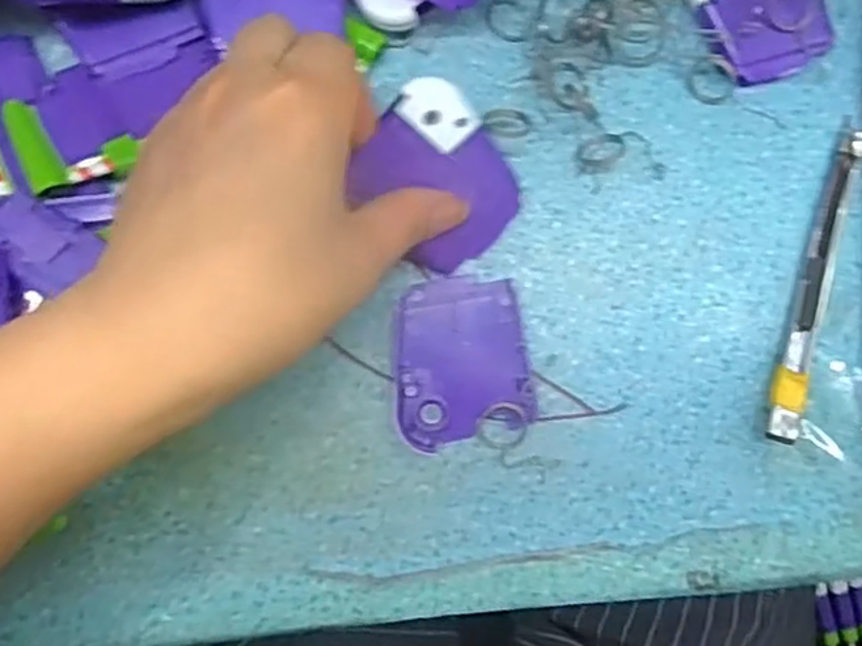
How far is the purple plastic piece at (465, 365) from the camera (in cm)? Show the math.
Endpoints: (435, 277), (435, 452)
Physical size: about 6.6 cm
Apparent size = 452 - 277 = 175 px
Focal length: about 830 px
Distance = focal length * physical size / apparent size = 830 * 6.6 / 175 = 31.3 cm
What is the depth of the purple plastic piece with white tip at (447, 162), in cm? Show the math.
Endpoints: (380, 117), (498, 241)
Physical size: about 6.2 cm
Apparent size = sqrt((498 - 380)^2 + (241 - 117)^2) = 171 px
Distance = focal length * physical size / apparent size = 830 * 6.2 / 171 = 30.1 cm
